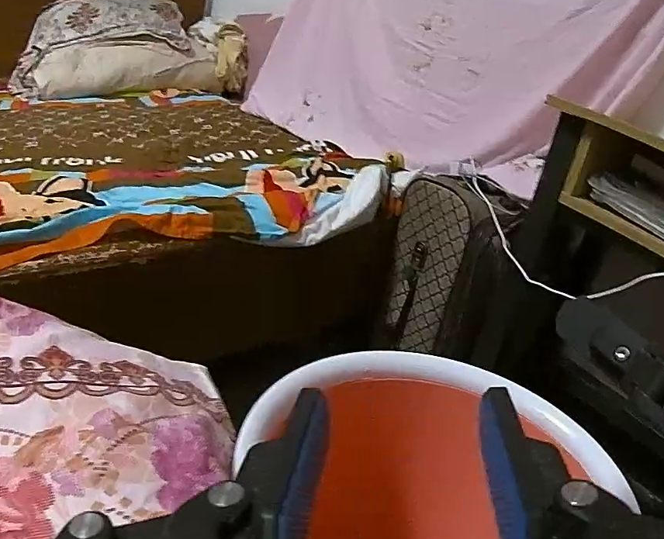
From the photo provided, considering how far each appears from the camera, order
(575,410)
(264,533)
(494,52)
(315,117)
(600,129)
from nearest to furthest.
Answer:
(264,533) < (600,129) < (575,410) < (494,52) < (315,117)

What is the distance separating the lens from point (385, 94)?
134.8 cm

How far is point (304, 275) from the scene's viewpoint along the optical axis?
807 millimetres

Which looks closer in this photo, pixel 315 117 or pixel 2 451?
pixel 2 451

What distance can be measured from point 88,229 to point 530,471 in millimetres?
645

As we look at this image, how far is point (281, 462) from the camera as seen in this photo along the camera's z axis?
8.7 centimetres

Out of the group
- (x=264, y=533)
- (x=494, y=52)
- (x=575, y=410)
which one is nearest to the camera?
(x=264, y=533)

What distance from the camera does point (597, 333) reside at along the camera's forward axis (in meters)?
0.149

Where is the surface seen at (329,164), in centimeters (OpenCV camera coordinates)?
(-0.9, -24.4, 109.1)

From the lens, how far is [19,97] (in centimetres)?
147.6

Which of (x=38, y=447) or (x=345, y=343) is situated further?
(x=345, y=343)

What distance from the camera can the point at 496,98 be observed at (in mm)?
1066

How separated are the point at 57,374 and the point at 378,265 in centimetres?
73.5

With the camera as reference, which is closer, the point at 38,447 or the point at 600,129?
the point at 38,447

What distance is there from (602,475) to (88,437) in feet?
1.094

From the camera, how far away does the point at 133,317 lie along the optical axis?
0.638m

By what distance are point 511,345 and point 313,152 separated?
2.344 ft

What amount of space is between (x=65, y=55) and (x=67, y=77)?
5.71 inches

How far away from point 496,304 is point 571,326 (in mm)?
627

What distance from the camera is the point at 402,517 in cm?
42.2

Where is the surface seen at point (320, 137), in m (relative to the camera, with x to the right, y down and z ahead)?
(-0.042, -0.417, 1.480)

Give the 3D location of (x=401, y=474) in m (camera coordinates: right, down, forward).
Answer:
(0.060, 0.187, 0.406)

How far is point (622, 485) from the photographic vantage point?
27.0 centimetres
